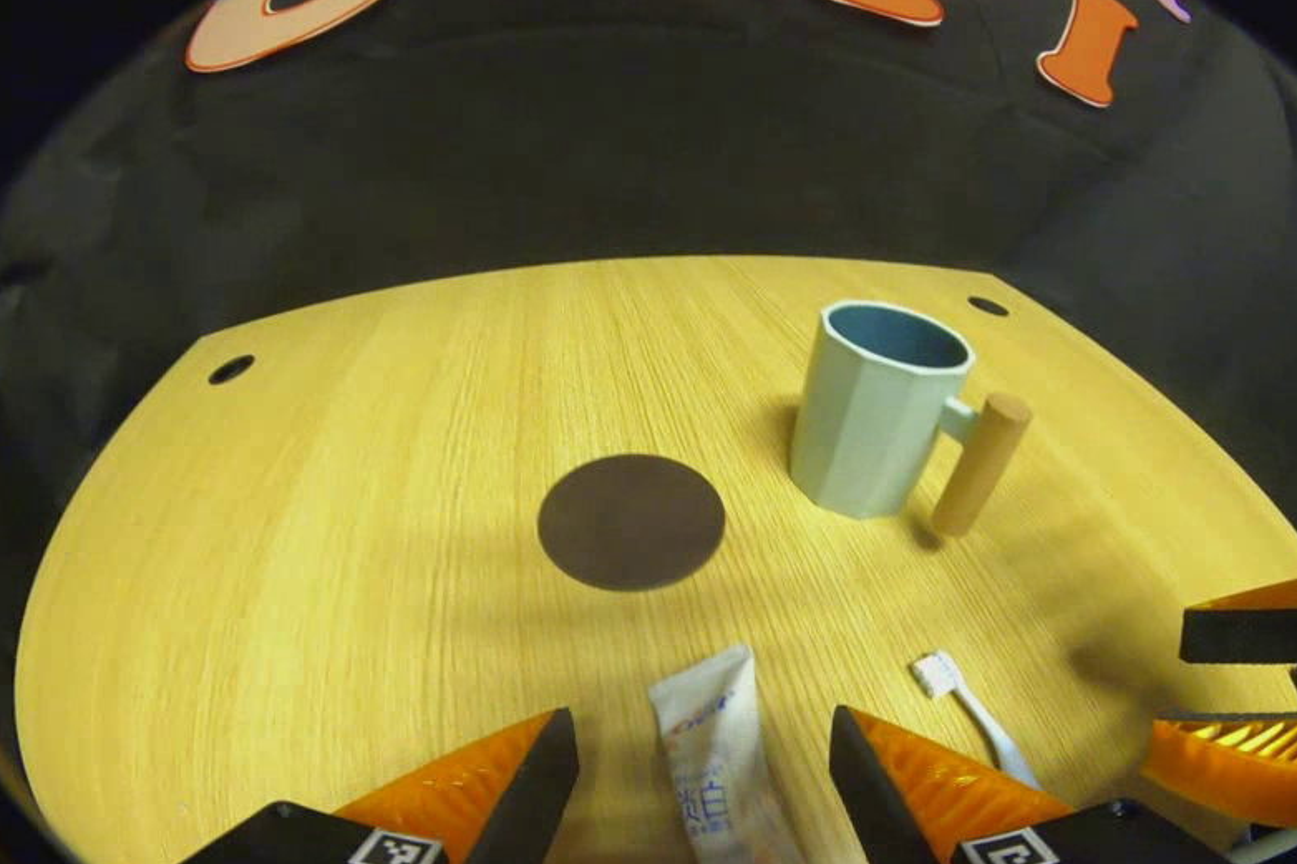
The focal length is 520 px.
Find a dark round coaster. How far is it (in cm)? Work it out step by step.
Pixel: (631, 516)
Edges: (538, 522), (723, 522)
Size in the image = 723 - 538 = 185 px
Real size ~ 10.5 cm
Depth = focal length * real size / size in the image = 520 * 10.5 / 185 = 29.5 cm
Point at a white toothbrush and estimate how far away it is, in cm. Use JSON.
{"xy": [941, 670], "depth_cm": 22.0}
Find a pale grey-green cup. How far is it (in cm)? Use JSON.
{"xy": [889, 413], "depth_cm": 24.4}
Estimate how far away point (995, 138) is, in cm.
48.3
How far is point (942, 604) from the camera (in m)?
0.263
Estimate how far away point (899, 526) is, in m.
0.303
